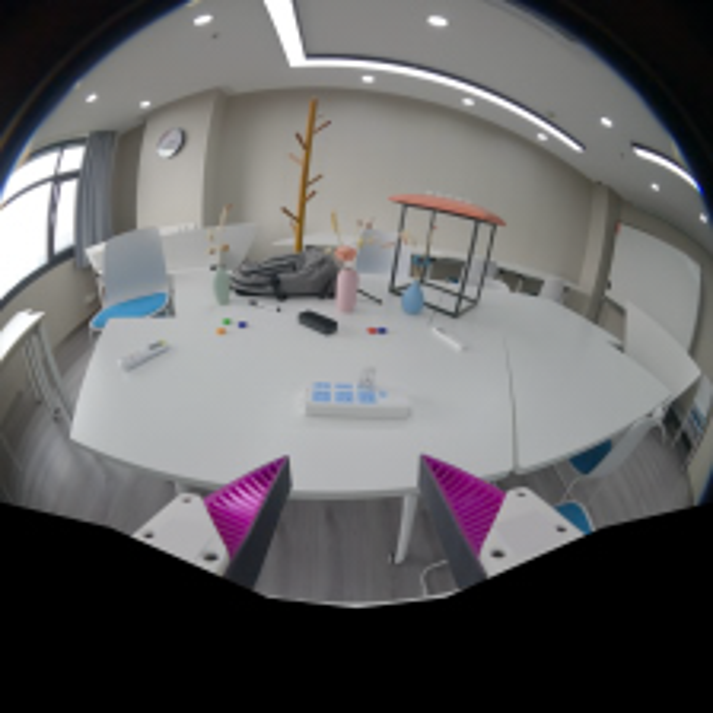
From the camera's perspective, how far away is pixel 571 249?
312.2 centimetres

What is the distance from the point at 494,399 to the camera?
0.641 metres

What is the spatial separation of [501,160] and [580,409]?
3.398 m

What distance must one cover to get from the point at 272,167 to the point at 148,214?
1532 millimetres

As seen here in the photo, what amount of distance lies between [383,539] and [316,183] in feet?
10.378

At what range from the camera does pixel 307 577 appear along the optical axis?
83.4cm

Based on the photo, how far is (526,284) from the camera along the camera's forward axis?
3.428m

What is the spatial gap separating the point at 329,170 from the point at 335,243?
0.901 metres

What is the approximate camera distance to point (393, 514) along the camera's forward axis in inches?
45.46

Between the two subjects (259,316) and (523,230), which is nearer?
(259,316)

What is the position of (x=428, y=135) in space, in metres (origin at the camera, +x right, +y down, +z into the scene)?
(0.810, -2.505, 2.332)

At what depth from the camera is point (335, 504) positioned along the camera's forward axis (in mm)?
1181

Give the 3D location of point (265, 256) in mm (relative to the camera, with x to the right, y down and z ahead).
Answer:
(-1052, -1146, 2961)

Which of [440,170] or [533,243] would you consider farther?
[533,243]

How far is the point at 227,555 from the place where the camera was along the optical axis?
65mm

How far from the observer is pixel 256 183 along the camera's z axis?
8.168ft

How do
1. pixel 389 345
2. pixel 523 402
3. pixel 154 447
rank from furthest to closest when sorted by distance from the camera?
pixel 389 345, pixel 523 402, pixel 154 447

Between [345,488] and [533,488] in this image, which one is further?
[533,488]

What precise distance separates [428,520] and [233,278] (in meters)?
1.408

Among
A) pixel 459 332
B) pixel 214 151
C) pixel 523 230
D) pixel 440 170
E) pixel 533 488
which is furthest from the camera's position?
pixel 523 230

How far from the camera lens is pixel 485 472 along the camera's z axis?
1.441ft

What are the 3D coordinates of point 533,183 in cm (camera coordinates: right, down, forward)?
(237.8, -232.6, 260.4)

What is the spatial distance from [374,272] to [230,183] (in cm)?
207.2
